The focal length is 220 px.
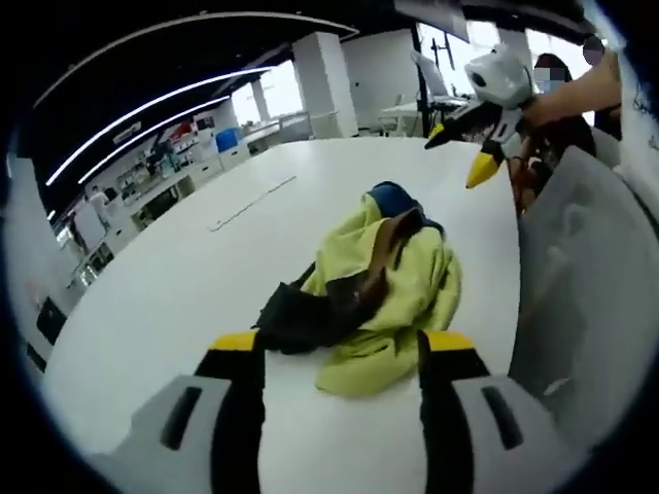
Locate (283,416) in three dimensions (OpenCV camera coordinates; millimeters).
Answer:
(-50, 158, 143)

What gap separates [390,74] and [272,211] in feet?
16.618

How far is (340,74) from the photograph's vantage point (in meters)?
3.583

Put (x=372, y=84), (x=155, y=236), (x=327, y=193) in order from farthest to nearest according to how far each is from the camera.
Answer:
1. (x=372, y=84)
2. (x=155, y=236)
3. (x=327, y=193)

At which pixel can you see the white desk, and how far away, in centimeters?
[175, 279], 34.1 centimeters

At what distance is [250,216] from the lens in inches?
18.49

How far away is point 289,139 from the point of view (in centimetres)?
258.4

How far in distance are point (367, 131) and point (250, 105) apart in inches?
157.55

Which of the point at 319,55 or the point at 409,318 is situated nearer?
the point at 409,318

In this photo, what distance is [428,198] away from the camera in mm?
376

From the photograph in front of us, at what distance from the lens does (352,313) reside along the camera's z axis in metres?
0.175

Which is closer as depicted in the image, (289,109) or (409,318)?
(409,318)

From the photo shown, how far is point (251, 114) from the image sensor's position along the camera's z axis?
18.636ft

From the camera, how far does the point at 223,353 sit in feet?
0.254

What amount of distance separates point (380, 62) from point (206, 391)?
5.541 meters

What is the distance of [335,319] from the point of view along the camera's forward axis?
0.591 ft

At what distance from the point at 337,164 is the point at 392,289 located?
0.529 meters

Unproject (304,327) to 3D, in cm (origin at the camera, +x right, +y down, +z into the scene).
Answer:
(-3.1, 7.8, 18.3)
